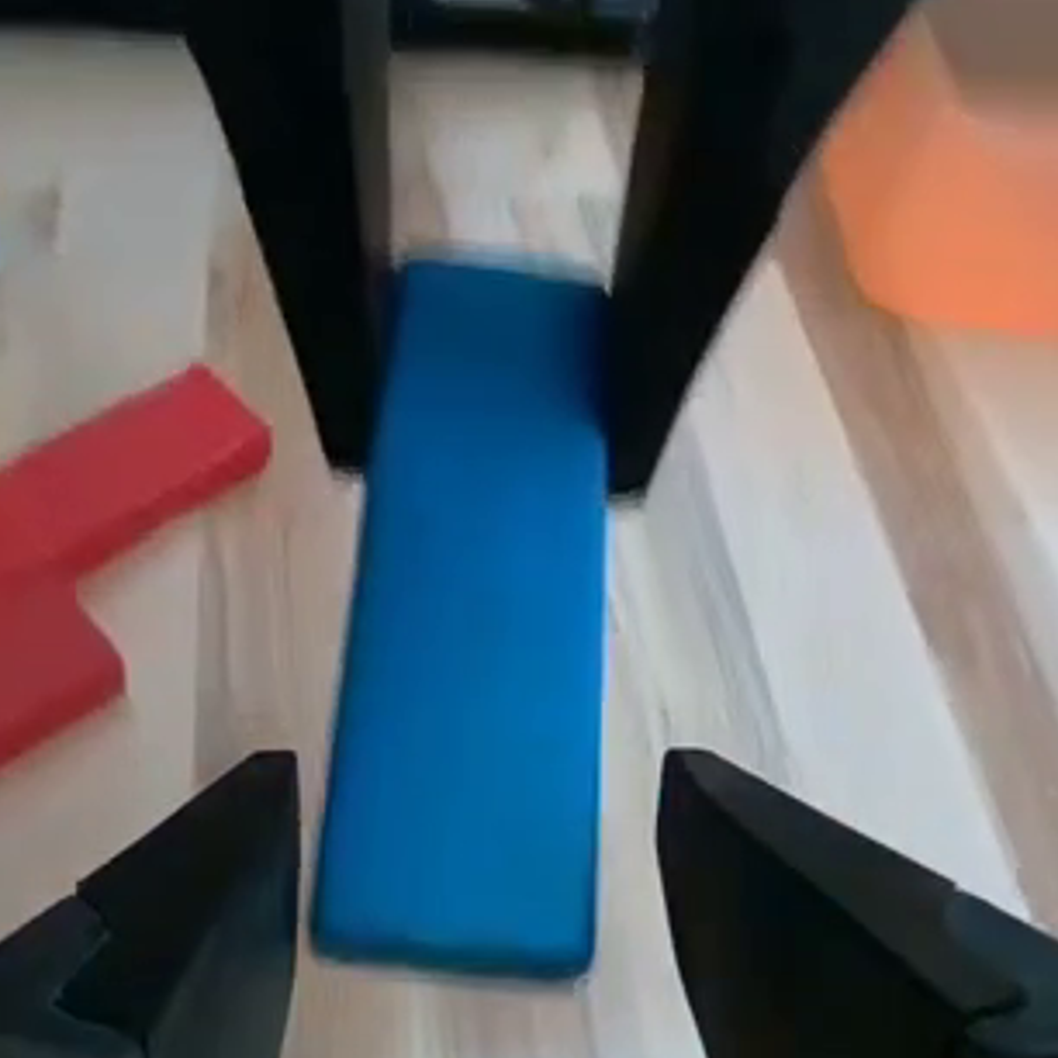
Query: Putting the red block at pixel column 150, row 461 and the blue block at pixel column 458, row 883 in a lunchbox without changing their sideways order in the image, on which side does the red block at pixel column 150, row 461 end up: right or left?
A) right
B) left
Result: B
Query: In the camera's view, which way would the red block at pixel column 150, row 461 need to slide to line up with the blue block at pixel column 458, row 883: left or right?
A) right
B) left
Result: A
